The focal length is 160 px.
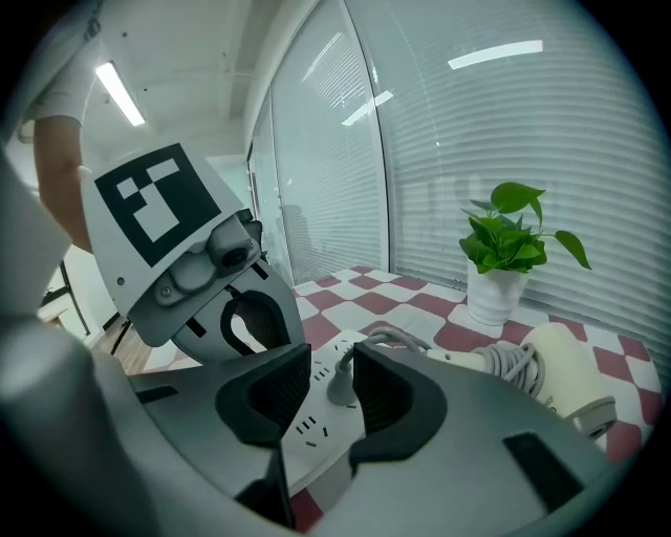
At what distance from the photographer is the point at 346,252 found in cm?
71.8

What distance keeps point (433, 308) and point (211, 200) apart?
1.112 feet

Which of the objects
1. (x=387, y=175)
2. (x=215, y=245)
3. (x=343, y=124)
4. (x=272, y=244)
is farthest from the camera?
(x=272, y=244)

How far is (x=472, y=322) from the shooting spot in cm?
20.4

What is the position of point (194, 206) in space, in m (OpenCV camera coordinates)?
(-0.080, -0.033, 0.069)

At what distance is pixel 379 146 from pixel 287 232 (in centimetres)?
108.4

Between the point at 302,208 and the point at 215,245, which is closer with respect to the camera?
the point at 215,245

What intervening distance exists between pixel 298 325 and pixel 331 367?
5.7cm

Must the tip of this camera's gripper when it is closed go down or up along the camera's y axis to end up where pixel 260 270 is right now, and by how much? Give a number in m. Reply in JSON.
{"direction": "up", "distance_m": 0.049}

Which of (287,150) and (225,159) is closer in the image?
(287,150)

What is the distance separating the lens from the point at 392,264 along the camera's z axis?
0.526 meters

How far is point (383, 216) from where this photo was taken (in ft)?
1.574

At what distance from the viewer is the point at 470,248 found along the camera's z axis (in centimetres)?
19.3

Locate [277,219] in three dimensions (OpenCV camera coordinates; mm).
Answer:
(-589, -454, 1505)

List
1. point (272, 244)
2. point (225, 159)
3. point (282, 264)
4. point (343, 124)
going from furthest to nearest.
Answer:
point (225, 159) → point (272, 244) → point (282, 264) → point (343, 124)

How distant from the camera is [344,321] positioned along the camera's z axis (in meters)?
0.265

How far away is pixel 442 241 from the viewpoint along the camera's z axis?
37.4 centimetres

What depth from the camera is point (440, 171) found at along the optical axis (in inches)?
12.66

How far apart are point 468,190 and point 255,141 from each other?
2.527 m

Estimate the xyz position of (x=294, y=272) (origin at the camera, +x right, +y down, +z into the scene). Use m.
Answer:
(-0.395, 0.069, 1.461)

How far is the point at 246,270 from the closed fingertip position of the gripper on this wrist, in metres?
0.079

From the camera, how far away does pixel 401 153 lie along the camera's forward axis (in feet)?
1.268

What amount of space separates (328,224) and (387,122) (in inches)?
20.04

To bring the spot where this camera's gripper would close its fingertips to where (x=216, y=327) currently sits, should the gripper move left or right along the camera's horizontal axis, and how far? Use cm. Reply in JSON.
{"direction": "left", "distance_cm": 6.8}

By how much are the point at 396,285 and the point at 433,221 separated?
0.203 meters

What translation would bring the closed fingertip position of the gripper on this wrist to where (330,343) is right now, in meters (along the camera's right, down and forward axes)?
(0.001, 0.040, 0.069)

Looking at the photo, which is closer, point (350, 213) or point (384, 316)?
point (384, 316)
